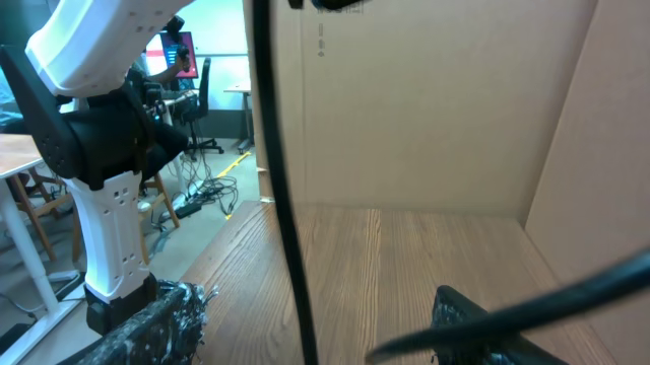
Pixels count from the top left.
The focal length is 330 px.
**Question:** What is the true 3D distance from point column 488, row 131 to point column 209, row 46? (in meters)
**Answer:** 3.850 meters.

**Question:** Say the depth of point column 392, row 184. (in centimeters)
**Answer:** 96.2 centimeters.

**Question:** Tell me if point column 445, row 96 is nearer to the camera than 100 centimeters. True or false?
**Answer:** True.

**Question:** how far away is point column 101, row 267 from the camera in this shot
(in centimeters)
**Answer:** 42.1 centimeters.

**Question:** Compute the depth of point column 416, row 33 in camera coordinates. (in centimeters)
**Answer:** 80.0 centimeters.

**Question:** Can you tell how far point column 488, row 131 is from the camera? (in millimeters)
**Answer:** 859 millimeters.

